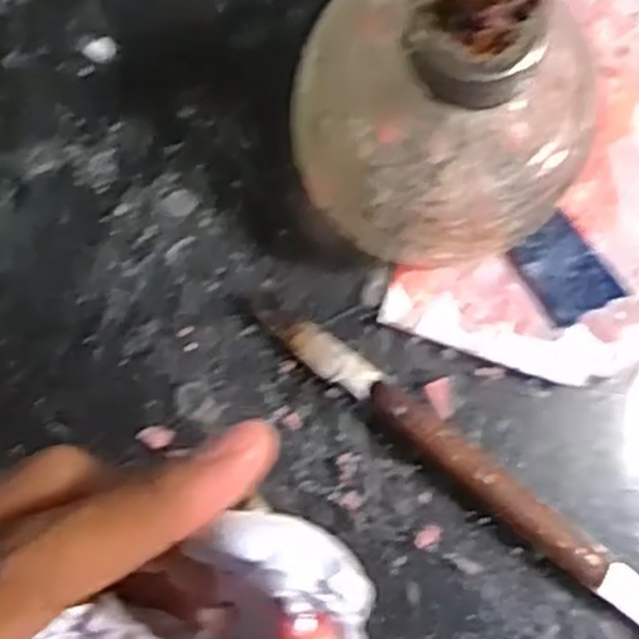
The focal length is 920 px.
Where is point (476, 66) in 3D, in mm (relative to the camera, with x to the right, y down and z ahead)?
(33, -53, 199)

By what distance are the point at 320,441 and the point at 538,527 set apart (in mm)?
66

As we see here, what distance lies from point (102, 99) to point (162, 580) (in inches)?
6.09

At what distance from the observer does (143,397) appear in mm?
257

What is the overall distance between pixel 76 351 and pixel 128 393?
1.9cm

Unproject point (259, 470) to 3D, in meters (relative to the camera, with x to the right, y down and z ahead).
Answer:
(-0.010, 0.025, 0.148)

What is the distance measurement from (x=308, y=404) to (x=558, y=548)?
81 millimetres

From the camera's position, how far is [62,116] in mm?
267

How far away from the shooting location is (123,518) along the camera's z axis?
0.139m

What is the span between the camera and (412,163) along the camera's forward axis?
0.223 meters

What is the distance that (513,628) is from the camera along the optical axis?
25.6 centimetres

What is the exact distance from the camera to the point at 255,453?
14.7cm

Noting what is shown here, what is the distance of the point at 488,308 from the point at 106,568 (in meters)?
0.153

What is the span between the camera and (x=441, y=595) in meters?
0.256

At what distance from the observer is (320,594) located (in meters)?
0.141

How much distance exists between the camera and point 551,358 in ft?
0.857

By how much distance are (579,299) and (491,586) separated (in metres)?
0.086

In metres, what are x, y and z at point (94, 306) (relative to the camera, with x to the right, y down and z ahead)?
(-0.063, -0.003, 0.261)
